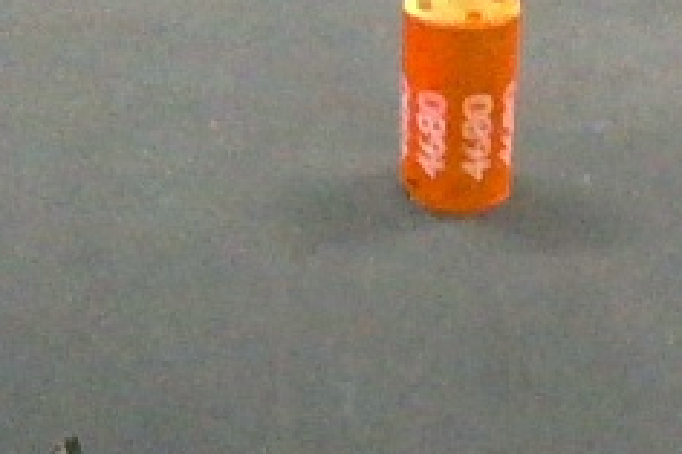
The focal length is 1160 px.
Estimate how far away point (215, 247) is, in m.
0.438
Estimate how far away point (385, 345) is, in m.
0.388
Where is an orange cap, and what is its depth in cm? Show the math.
Pixel: (460, 96)
Endpoints: (404, 95), (517, 97)
Apparent size = √((517 - 404)² + (97 - 95)²) = 113 px
Real size ≈ 4.4 cm
Depth = focal length × real size / apparent size = 1160 × 4.4 / 113 = 45.2 cm
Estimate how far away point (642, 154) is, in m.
0.514
